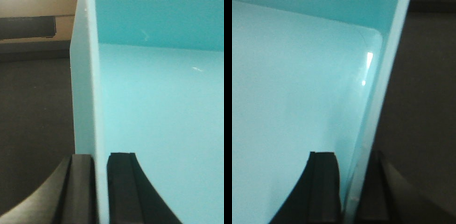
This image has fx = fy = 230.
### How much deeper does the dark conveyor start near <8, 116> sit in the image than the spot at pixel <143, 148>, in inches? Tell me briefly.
It's 17.5in farther away.

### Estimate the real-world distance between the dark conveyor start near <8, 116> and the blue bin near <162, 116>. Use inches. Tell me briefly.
Around 22.1in.

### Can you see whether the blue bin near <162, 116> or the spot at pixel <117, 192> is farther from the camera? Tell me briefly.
Probably the blue bin near <162, 116>.

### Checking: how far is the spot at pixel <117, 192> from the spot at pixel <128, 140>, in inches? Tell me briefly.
5.3in

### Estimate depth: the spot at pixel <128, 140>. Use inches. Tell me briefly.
Roughly 8.5in from the viewpoint.

